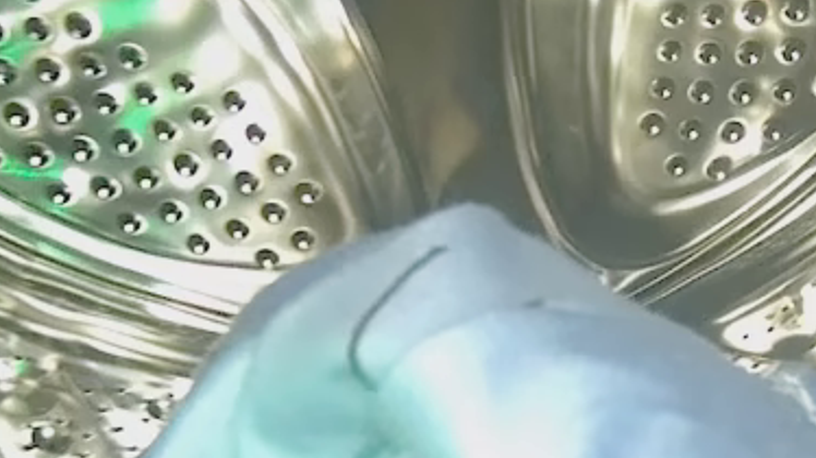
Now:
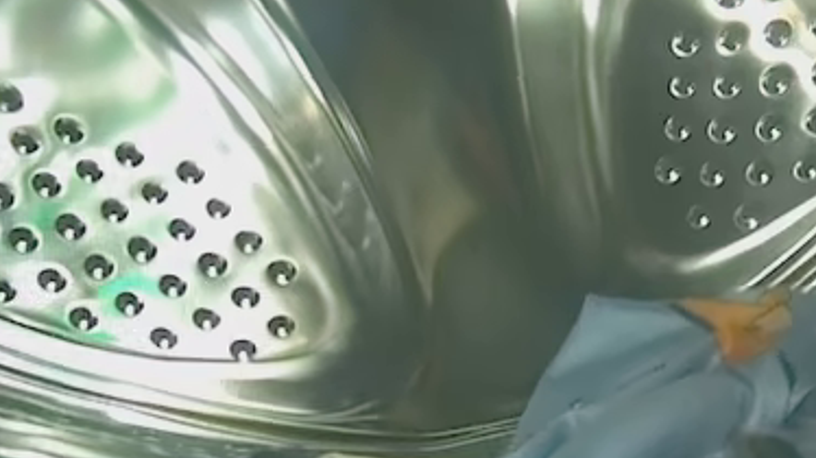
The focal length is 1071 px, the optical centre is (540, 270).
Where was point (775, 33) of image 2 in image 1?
[752, 11]
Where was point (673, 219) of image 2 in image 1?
[651, 166]
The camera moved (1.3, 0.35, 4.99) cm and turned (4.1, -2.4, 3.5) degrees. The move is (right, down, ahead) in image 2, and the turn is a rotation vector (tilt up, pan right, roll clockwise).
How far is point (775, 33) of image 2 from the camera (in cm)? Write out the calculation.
In image 1: (752, 11)
Lens distortion: small
With the camera's turn undone = (752, 11) rotated by (-4.1, 2.4, -3.5) degrees = (782, 75)
Parallax in y = 75 - 33 = 42 px
Pixels from centre = 75 - 270 = -195 px
Depth = (focal length × move down - pixels from centre × move ahead) / parallax = (1071 × 0.35 - (-195) × 4.99) / 42 = (374.85 - (-973.05)) / 42 = 1347.9 / 42 = 32.1 cm
